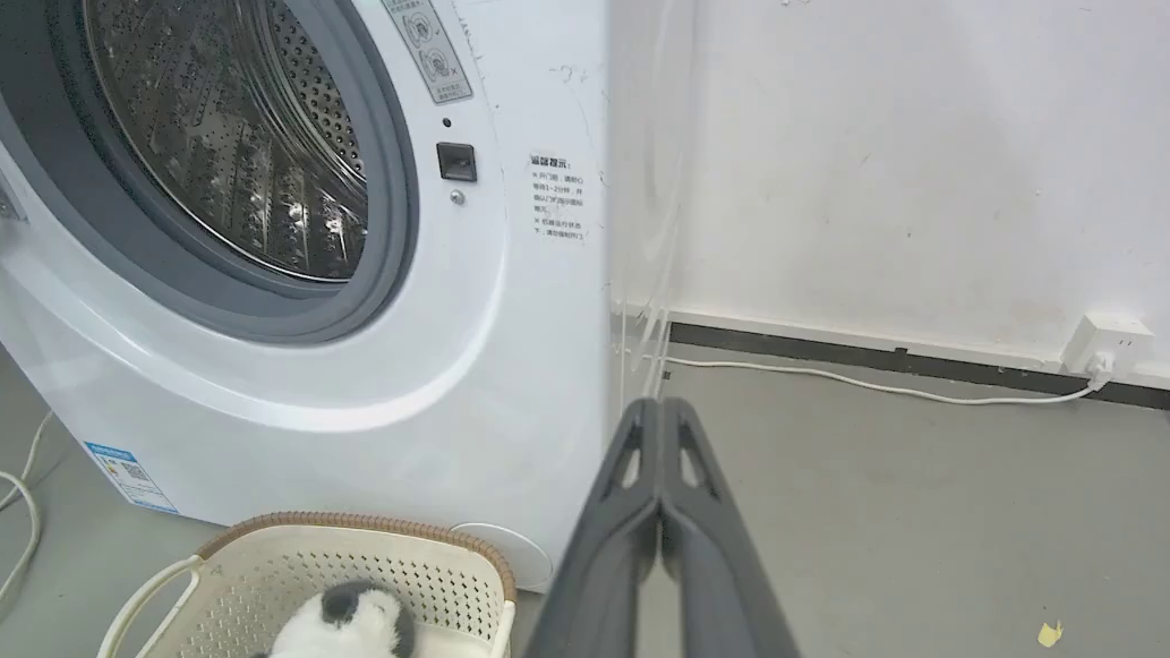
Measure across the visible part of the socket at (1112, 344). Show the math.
True span ≈ 11.5 cm
Endpoints: (1071, 340), (1151, 349)
Span in pixels = √((1151 - 1071)² + (349 - 340)²) = 81 px
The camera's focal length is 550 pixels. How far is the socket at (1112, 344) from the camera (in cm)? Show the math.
Distance = focal length · true span / span in pixels = 550 · 11.5 / 81 = 78.1 cm
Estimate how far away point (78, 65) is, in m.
0.41
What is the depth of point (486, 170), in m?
0.33
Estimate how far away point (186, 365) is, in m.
0.50
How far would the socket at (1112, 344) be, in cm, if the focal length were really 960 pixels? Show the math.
Distance = focal length · true span / span in pixels = 960 · 11.5 / 81 = 136.3 cm
